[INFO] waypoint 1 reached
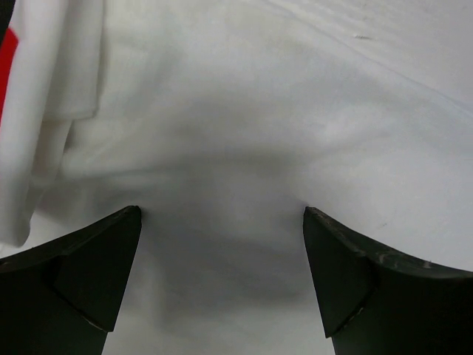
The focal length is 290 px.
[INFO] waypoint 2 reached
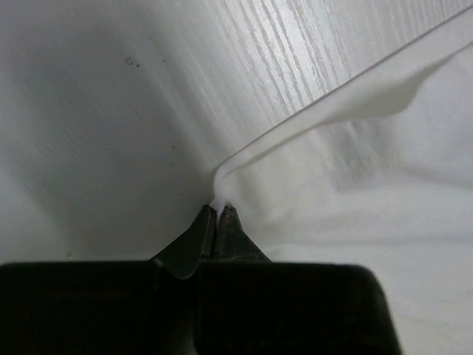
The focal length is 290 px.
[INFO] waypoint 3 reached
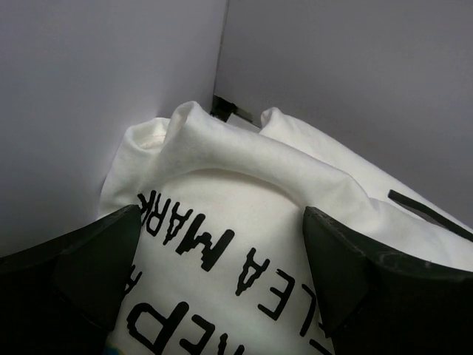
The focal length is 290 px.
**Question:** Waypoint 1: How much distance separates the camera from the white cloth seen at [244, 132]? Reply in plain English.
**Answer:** The camera depth at the white cloth seen at [244, 132] is 0.142m.

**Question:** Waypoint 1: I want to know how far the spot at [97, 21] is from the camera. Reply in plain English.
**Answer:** The spot at [97, 21] is at a depth of 0.124m.

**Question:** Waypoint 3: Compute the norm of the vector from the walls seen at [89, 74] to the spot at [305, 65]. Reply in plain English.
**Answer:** Going straight from the walls seen at [89, 74] to the spot at [305, 65] covers 0.130m.

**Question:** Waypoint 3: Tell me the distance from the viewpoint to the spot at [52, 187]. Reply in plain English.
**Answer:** The spot at [52, 187] is at a depth of 0.115m.

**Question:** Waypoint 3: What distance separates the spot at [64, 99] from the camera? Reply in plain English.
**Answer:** The camera sees the spot at [64, 99] at a depth of 0.101m.

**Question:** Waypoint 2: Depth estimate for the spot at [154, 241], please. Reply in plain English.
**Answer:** The distance from the camera to the spot at [154, 241] comes out to 0.155m.

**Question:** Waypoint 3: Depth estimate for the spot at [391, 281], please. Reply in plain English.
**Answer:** The depth of the spot at [391, 281] is 0.066m.

